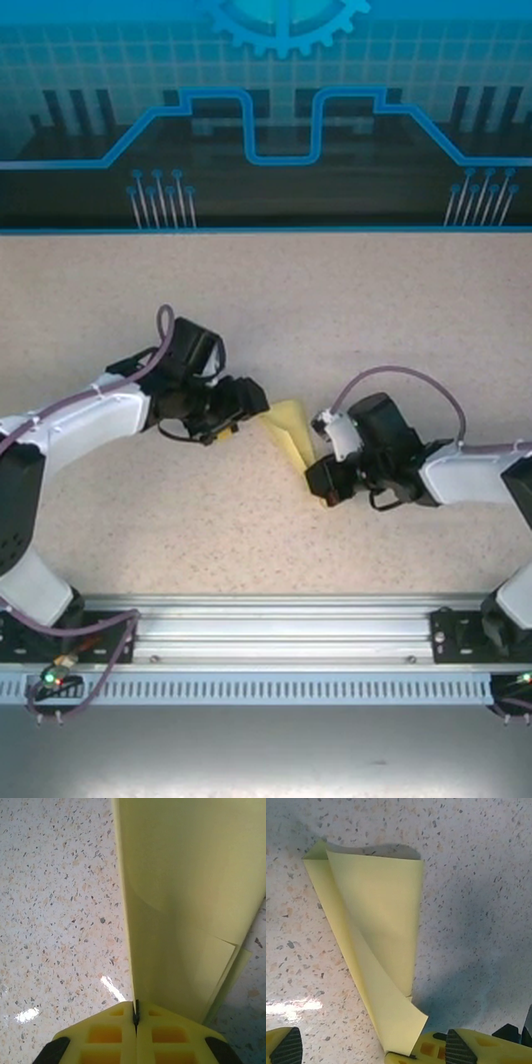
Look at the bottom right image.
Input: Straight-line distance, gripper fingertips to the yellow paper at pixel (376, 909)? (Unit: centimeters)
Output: about 9.2 cm
